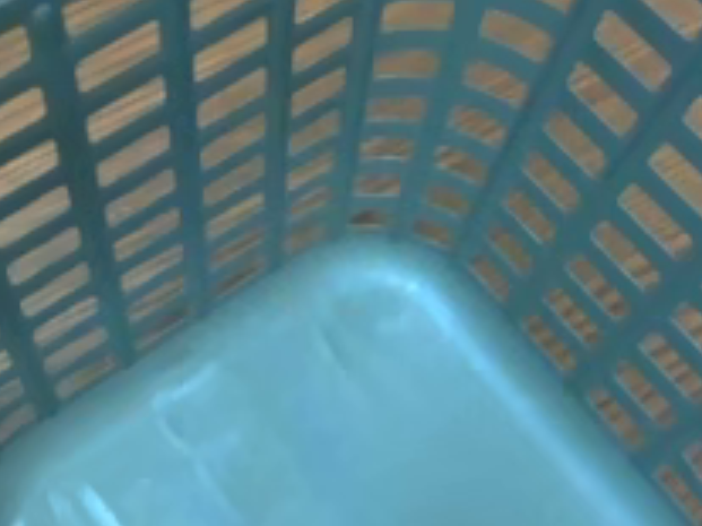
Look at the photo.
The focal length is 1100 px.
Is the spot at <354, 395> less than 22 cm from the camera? no
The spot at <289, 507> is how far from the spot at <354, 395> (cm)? roughly 5.2 cm
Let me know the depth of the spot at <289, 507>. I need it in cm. Maybe 41.9 cm.
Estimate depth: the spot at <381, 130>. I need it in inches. Roughly 15.3 in.
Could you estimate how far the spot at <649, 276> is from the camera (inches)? Its depth is about 16.8 in.
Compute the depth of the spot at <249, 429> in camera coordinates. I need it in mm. Its depth is about 428 mm.
